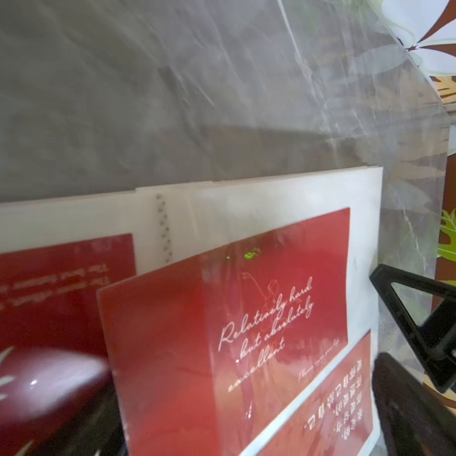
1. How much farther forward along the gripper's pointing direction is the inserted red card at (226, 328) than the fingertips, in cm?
1.5cm
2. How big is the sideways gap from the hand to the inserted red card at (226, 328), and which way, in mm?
15mm to the left
